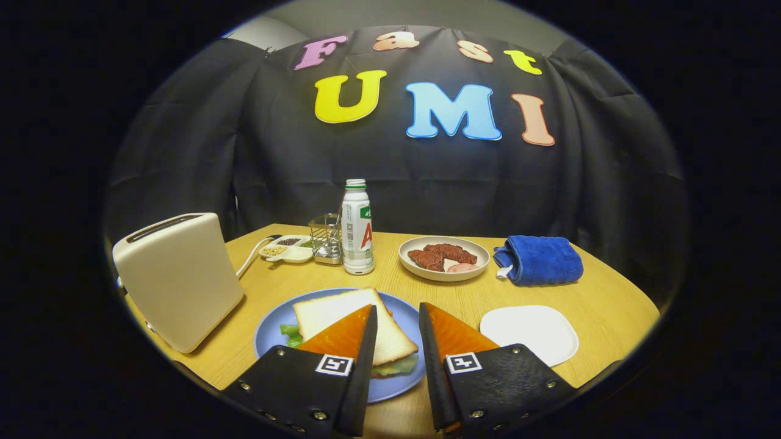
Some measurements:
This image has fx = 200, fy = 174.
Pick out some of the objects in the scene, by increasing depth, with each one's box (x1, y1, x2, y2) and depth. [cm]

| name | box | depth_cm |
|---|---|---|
| blue towel | [494, 235, 583, 285] | 31.9 |
| white bottle | [341, 179, 375, 275] | 37.8 |
| brown meat | [408, 250, 444, 272] | 41.6 |
| white bowl | [398, 236, 491, 282] | 42.1 |
| metal wire rack | [309, 213, 342, 265] | 42.6 |
| white divided dish | [259, 235, 313, 263] | 43.7 |
| brown meat | [424, 243, 477, 264] | 47.0 |
| yellow letter | [511, 94, 555, 146] | 58.4 |
| blue letter | [406, 82, 502, 140] | 59.1 |
| yellow letter | [315, 70, 387, 123] | 67.0 |

